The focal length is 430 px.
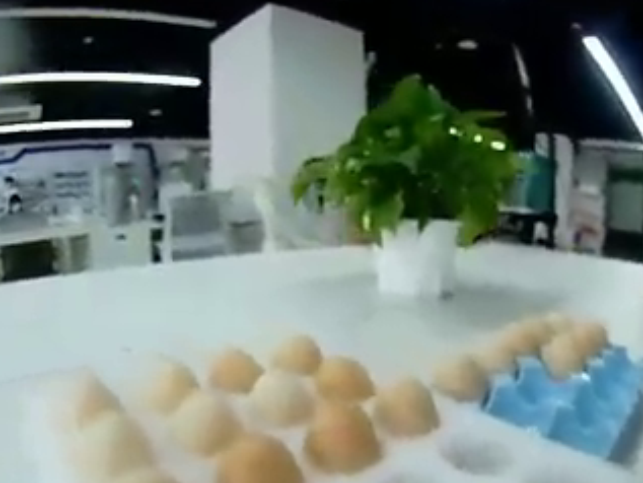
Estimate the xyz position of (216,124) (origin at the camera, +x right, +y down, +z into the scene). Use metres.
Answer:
(-0.991, -1.152, 4.001)

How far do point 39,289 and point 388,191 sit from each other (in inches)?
27.03

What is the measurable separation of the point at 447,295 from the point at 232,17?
3.835 metres

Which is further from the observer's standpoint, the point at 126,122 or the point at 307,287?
the point at 126,122

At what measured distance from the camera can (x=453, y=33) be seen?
3.882m

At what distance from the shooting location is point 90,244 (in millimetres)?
2414

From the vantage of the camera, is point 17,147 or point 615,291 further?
point 17,147

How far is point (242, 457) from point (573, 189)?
20.772ft

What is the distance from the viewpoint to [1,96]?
4578 mm

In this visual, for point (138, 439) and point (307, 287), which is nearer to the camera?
point (138, 439)

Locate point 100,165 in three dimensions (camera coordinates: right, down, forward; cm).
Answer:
(-310.7, -117.9, 554.0)

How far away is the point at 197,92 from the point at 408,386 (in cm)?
597.1

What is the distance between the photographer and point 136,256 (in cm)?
258.7

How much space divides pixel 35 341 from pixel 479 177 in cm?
66.3

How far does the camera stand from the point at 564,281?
900 mm

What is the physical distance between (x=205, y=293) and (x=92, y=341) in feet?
0.888

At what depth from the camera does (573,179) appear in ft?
17.405

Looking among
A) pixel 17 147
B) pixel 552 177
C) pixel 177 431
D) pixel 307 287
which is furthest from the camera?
pixel 17 147

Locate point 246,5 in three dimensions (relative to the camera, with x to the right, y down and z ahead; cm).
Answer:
(-60.4, -217.5, 346.8)

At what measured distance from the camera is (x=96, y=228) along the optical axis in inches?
95.74

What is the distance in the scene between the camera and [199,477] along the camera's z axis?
0.169 meters

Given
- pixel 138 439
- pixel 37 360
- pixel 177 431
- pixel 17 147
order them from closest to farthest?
pixel 138 439
pixel 177 431
pixel 37 360
pixel 17 147

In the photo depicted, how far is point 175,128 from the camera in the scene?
228.06 inches
